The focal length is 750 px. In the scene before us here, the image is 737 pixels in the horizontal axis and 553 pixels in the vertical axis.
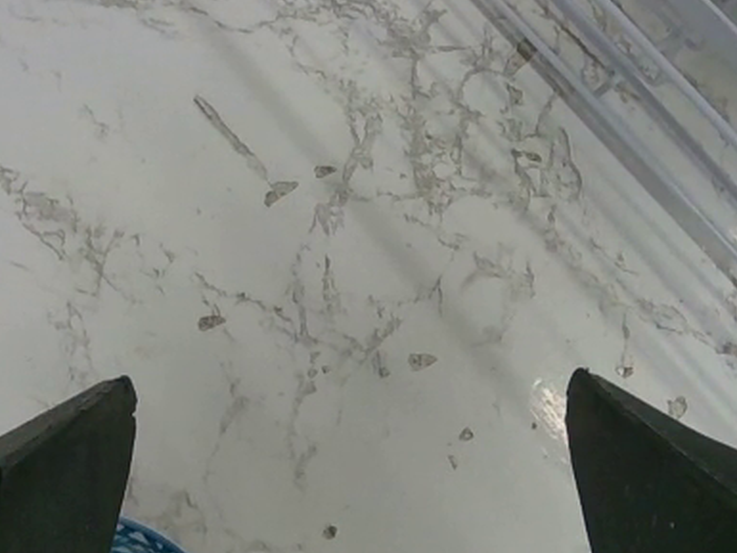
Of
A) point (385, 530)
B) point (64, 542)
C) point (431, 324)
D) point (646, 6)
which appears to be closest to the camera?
point (64, 542)

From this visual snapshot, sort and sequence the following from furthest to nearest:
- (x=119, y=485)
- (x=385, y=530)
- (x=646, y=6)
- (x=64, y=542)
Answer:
(x=646, y=6), (x=385, y=530), (x=119, y=485), (x=64, y=542)

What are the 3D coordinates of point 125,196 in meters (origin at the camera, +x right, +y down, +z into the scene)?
(-0.101, -0.033, 0.312)

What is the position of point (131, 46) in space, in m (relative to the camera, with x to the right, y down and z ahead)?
(-0.105, -0.101, 0.331)

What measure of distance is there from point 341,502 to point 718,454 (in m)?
0.200

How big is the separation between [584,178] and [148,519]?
0.740 feet

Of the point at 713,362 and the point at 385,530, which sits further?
the point at 713,362

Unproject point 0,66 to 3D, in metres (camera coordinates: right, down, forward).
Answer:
(-0.160, -0.092, 0.326)

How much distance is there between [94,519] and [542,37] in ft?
0.966

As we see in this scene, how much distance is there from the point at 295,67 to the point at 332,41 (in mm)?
21

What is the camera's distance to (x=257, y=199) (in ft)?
1.031

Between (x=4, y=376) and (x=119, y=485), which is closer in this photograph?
(x=119, y=485)

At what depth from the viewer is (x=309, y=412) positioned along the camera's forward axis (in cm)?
29.1

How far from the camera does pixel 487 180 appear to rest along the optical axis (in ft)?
1.059

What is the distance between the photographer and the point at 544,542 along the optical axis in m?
0.282

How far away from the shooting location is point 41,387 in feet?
0.943

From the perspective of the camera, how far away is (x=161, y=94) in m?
0.326

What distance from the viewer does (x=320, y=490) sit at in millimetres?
283

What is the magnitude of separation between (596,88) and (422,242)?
0.109m

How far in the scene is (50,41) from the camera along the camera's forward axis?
0.330 m

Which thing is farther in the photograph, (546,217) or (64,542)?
(546,217)

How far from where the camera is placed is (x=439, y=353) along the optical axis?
11.83 inches

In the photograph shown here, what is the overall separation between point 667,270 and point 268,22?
0.205 metres
